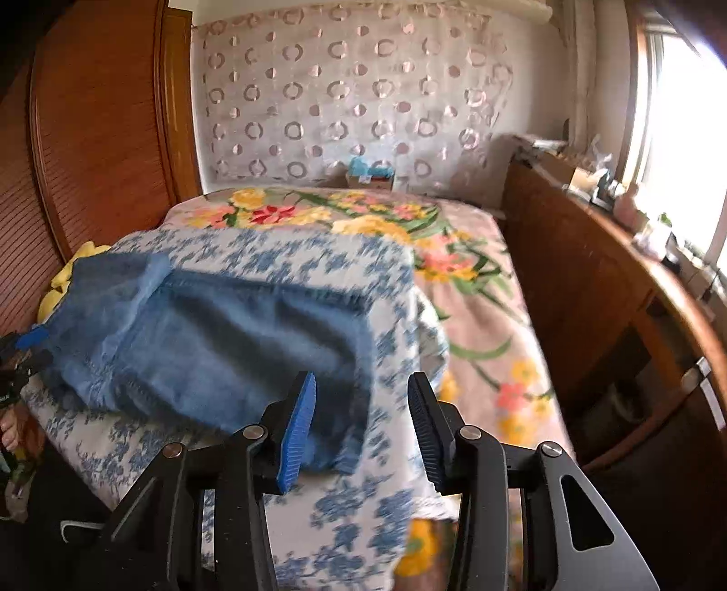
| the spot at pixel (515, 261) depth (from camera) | 1.59 meters |
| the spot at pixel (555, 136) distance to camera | 1.40 meters |
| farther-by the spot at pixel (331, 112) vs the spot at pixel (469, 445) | 1.51 meters |
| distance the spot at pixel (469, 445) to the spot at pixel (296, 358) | 0.23 meters |
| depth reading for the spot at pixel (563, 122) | 1.30 meters |
